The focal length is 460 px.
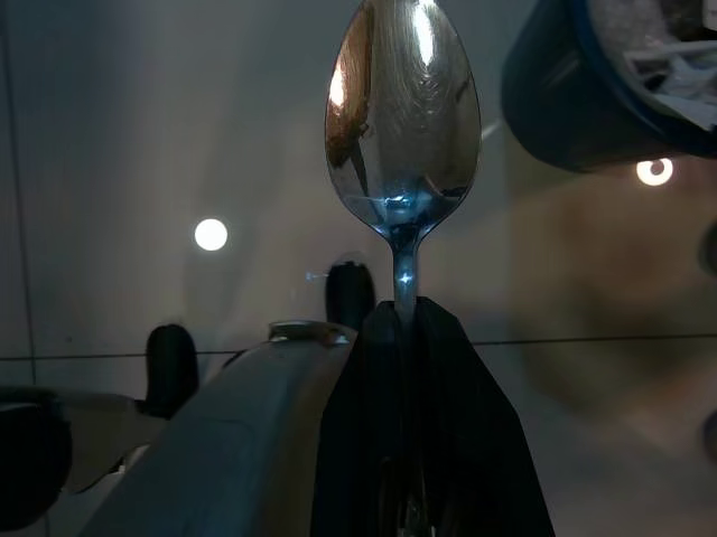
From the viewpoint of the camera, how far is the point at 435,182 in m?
0.115

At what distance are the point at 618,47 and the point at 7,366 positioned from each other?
0.858m

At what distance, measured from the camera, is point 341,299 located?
24.99 inches

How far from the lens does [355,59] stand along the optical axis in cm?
11.5

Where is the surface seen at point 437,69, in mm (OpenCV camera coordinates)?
(19, -47, 110)

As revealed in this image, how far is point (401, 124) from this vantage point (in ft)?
0.368

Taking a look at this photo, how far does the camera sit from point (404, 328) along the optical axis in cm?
9.9

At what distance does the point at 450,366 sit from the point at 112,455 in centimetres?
49.2

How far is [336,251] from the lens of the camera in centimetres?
64.7

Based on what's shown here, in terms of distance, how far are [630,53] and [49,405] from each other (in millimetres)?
551

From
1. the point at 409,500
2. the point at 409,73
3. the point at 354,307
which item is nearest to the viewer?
the point at 409,500

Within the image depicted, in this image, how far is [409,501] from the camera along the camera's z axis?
0.072 meters

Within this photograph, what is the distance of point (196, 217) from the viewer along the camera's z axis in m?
0.655

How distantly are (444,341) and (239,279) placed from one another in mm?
598

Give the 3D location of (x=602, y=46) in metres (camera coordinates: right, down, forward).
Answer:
(0.186, -0.167, 0.346)

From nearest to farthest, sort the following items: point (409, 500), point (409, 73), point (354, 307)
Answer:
point (409, 500) < point (409, 73) < point (354, 307)

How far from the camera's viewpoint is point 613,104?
366 millimetres

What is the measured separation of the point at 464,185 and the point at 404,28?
0.135 feet

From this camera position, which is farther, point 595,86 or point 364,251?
point 364,251

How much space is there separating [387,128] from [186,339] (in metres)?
0.613

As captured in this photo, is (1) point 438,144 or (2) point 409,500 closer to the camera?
(2) point 409,500

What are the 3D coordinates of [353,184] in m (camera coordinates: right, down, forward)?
(-0.002, -0.021, 0.120)

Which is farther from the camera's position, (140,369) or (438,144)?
(140,369)
